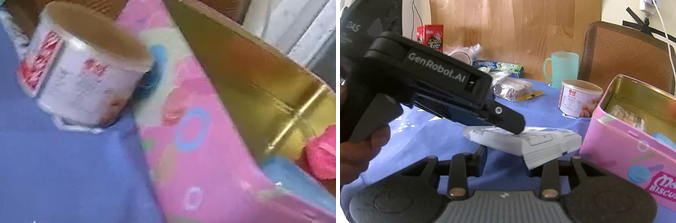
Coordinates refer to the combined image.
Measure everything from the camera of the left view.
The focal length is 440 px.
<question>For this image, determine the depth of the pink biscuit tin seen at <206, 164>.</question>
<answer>0.240 metres</answer>
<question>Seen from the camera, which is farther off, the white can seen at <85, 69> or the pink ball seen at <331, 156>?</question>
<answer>the pink ball</answer>
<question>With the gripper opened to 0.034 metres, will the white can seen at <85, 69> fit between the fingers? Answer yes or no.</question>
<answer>no</answer>
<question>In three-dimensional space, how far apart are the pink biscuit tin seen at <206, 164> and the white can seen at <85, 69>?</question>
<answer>0.095 metres</answer>
